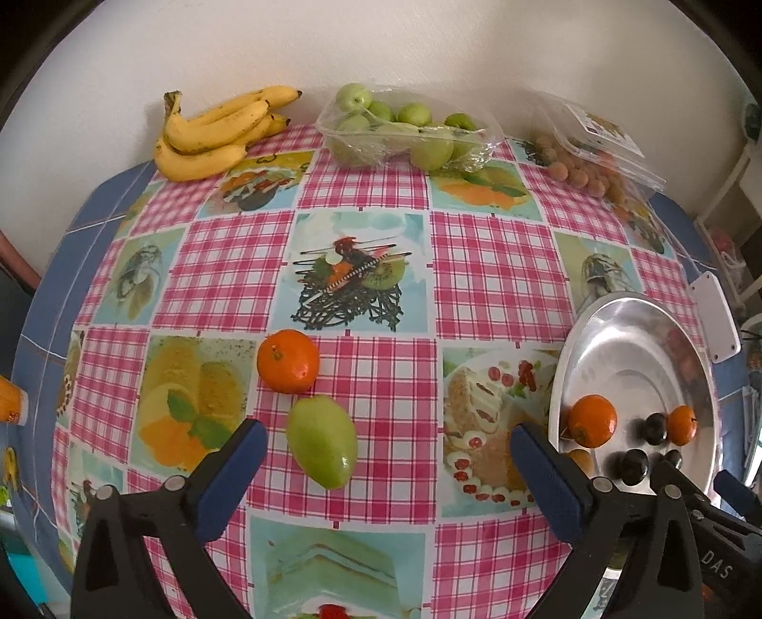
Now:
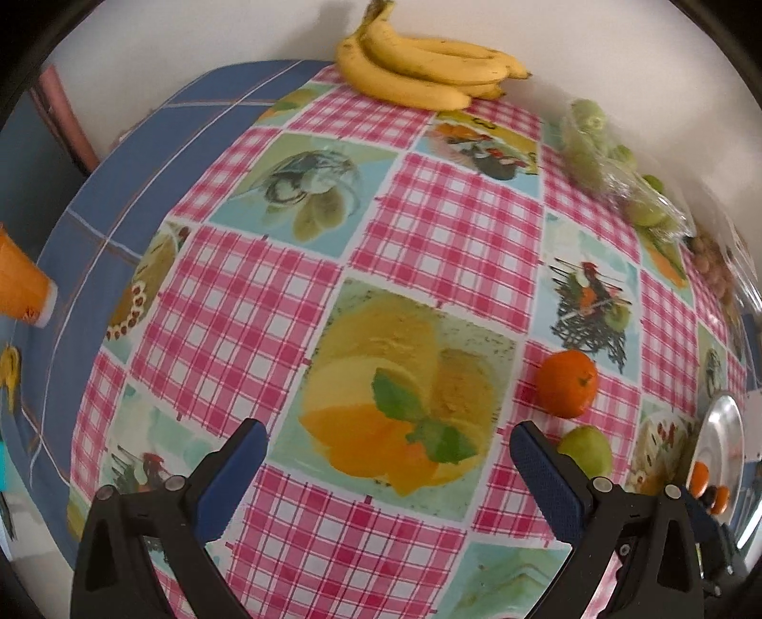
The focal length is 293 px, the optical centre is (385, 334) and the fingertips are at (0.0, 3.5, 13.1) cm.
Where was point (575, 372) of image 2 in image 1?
[269, 350]
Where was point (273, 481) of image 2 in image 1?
[134, 478]
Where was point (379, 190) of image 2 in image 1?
[172, 264]
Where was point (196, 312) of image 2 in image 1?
[92, 384]
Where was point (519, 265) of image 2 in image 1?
[262, 276]
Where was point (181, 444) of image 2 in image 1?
[96, 468]
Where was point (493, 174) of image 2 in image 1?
[252, 206]
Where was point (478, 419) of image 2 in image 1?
[230, 410]
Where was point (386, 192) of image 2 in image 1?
[175, 263]
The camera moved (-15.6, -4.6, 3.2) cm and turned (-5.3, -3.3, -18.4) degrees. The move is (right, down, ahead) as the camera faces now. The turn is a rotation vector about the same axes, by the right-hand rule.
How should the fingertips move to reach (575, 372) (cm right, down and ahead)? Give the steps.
Same point in image 1: (269, 350)
Lens distortion: too large to triangulate
Depth ≈ 13.2 cm
Right of the camera ≈ 10.1 cm
Down from the camera ≈ 2.0 cm
From the fingertips = (right, down, depth) - fingertips = (10.1, 2.0, 13.2) - (0.0, 3.5, 13.1) = (10.1, -1.5, 0.1) cm
If I closed now, would that point be between the fingertips? no
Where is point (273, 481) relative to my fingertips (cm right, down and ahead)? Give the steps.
Same point in image 1: (134, 478)
Lens distortion: too large to triangulate
Depth ≈ 13.5 cm
Right of the camera ≈ -6.0 cm
Down from the camera ≈ 7.9 cm
From the fingertips = (right, down, depth) - fingertips = (-6.0, 7.9, 13.5) - (0.0, 3.5, 13.1) = (-6.0, 4.4, 0.4) cm
If I closed now, would that point be between the fingertips? no
